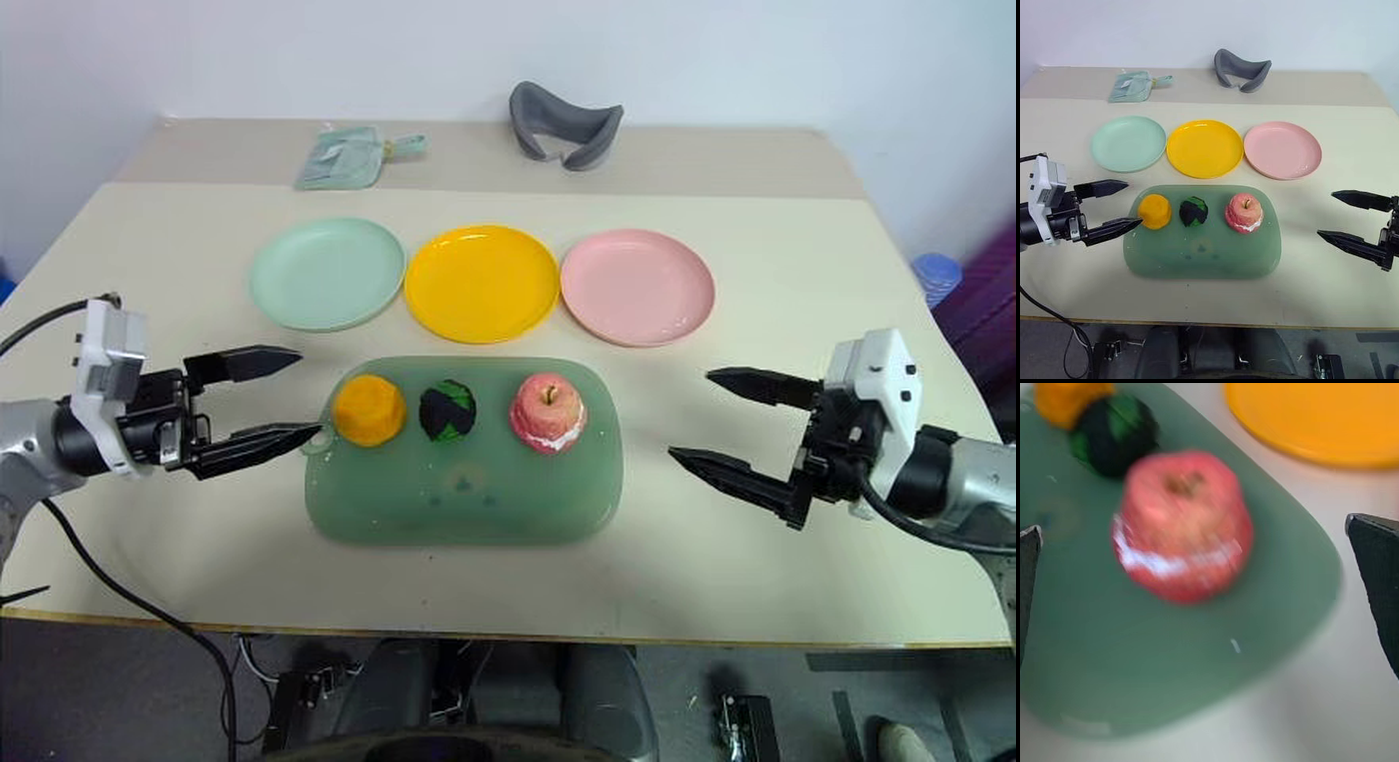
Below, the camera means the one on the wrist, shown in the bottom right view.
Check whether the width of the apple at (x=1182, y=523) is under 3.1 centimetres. No
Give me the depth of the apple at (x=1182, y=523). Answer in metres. 0.210 metres
